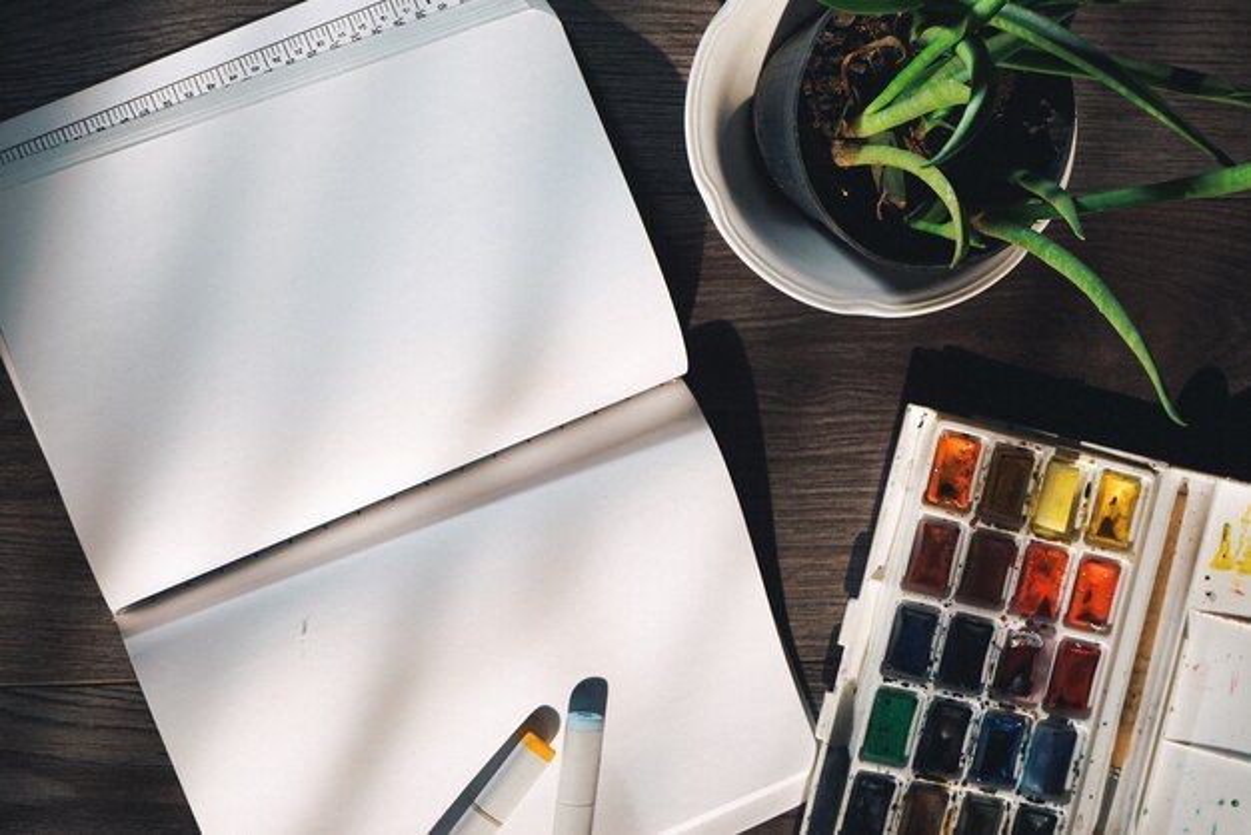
The actual length of the pen cap located at 580,760 is close to 3.4 centimetres.
Of the pair the pen cap located at 580,760 and the black inner pot located at 970,170, the one farther out is the pen cap.
The black inner pot located at 970,170 is roughly 10.0 centimetres across.
The real-world width of the pen cap located at 580,760 is close to 1.3 centimetres.
The succulent leaf located at 1088,290 appears at a camera distance of 47.9 centimetres.
